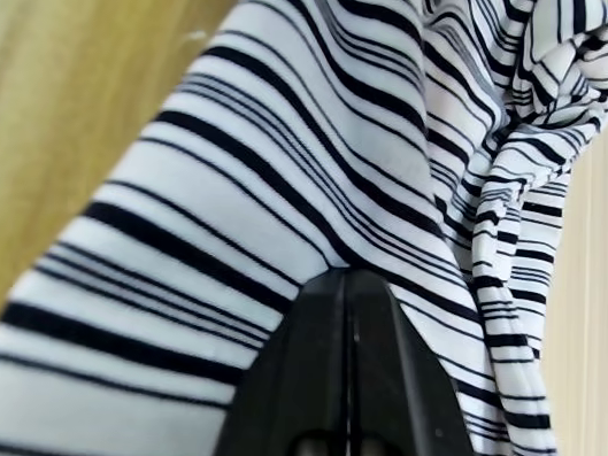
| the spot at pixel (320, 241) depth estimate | 9 centimeters. |
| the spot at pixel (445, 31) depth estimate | 12 centimeters. |
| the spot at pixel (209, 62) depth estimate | 8 centimeters. |
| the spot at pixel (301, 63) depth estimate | 8 centimeters. |
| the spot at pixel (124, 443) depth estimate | 6 centimeters. |
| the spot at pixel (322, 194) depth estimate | 9 centimeters. |
